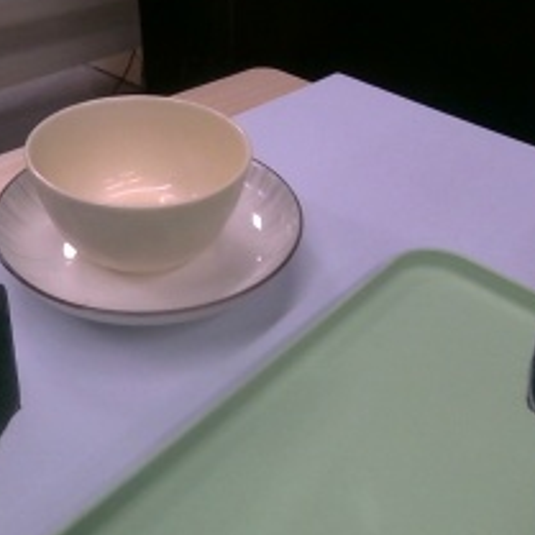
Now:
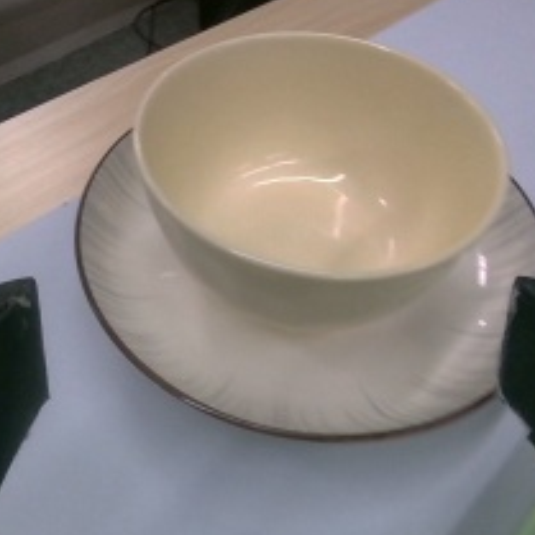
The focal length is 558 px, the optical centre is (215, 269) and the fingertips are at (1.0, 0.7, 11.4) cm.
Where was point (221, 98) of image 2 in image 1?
[87, 135]
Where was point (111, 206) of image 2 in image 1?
[18, 205]
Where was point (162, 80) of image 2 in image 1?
[44, 123]
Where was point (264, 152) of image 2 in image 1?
[120, 171]
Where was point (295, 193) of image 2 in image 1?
[140, 195]
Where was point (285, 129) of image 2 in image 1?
[132, 156]
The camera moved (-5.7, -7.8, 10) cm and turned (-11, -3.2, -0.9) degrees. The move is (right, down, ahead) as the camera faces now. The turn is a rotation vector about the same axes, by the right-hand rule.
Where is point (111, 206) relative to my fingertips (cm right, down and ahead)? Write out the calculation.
Match in image 1: (18, 205)
Lens distortion: small
Without the rotation = (18, 205) rotated by (11, 3.2, 0.9) degrees = (47, 92)
Parallax in y = 92 - 206 = -114 px
Pixels from centre = 92 - 269 = -177 px
Depth = (focal length * move down - pixels from centre * move ahead) / parallax = (558 * (-7.8) - (-177) * 10) / (-114) = (-4352.4 - (-1770)) / (-114) = -2582.4 / (-114) = 22.7 cm
Right of the camera = (x - centre x) * depth / focal length = (111 - 215) * 22.7 / 558 = -4.2 cm
Down from the camera = (y - centre y) * depth / focal length = (206 - 269) * 22.7 / 558 = -2.6 cm
From the fingertips = (right, down, depth) - fingertips = (-4.2, -2.6, 22.7) - (1.0, 0.7, 11.4) = (-5.2, -3.3, 11.3) cm
Is that point where the fingertips would close? no
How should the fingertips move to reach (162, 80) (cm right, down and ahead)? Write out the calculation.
Match in image 1: (44, 123)
Lens distortion: small
Without the rotation = (44, 123) rotated by (11, 3.2, 0.9) degrees = (70, 2)
Parallax in x = 70 - 162 = -92 px
Pixels from centre = 70 - 215 = -145 px
Depth = (focal length * move right - pixels from centre * move ahead) / parallax = (558 * (-5.7) - (-145) * 10) / (-92) = (-3180.6 - (-1450)) / (-92) = -1730.6 / (-92) = 18.8 cm
Right of the camera = (x - centre x) * depth / focal length = (162 - 215) * 18.8 / 558 = -1.8 cm
Down from the camera = (y - centre y) * depth / focal length = (80 - 269) * 18.8 / 558 = -6.4 cm
From the fingertips = (right, down, depth) - fingertips = (-1.8, -6.4, 18.8) - (1.0, 0.7, 11.4) = (-2.8, -7.1, 7.4) cm
Is that point where the fingertips would close? no
